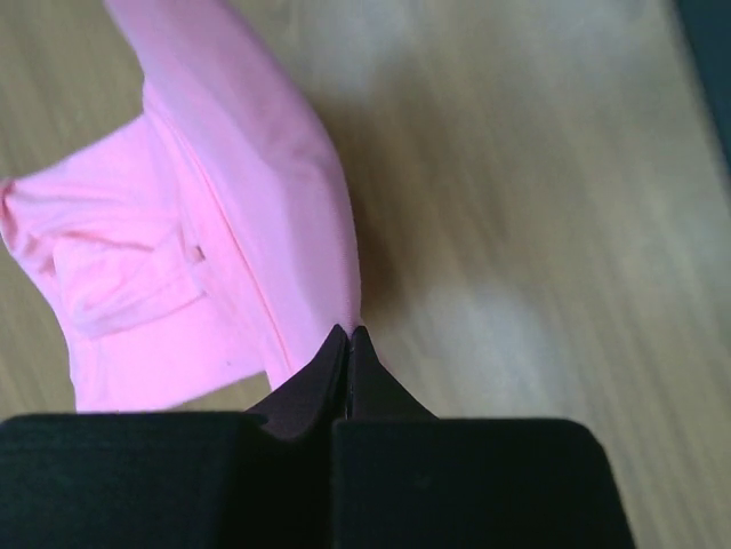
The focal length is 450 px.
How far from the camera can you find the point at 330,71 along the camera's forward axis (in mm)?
277

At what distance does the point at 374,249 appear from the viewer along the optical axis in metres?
0.290

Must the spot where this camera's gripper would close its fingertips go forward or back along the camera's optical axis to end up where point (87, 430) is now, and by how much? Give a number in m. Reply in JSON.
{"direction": "back", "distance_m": 0.116}

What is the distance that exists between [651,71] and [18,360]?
556 millimetres

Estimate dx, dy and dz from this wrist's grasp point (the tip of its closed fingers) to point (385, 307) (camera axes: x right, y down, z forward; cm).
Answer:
(1.7, 0.1, 14.5)

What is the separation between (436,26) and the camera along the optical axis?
253mm

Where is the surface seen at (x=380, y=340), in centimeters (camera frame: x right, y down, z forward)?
(0.8, 4.0, 29.9)

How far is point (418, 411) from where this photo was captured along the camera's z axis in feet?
0.268

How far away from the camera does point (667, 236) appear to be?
235 mm

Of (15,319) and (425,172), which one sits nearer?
(425,172)

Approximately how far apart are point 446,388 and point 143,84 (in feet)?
1.002

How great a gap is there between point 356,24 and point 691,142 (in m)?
0.195

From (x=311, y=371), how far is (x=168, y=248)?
26.2cm

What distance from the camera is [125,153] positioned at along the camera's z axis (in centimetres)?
32.7

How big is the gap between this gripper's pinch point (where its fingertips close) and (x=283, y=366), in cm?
17.5

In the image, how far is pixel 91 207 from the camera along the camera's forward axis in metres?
0.338

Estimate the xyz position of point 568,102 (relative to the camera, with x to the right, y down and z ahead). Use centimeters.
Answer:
(10.7, -9.6, 23.8)

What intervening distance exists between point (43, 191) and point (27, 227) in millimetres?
34

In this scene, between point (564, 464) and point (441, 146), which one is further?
point (441, 146)

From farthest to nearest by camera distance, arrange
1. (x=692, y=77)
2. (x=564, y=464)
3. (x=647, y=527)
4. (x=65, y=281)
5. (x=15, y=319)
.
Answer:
(x=15, y=319) → (x=65, y=281) → (x=647, y=527) → (x=692, y=77) → (x=564, y=464)

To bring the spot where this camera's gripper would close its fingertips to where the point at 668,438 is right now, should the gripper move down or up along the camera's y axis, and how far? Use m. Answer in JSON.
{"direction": "down", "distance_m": 0.074}

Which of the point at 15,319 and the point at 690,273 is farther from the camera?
the point at 15,319

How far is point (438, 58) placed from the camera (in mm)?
256

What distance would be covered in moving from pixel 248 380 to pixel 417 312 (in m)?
0.144

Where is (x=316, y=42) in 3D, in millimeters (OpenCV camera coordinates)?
(-32, -148, 277)

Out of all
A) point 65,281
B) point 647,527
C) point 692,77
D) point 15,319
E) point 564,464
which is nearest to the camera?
point 564,464

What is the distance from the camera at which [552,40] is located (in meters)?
0.235
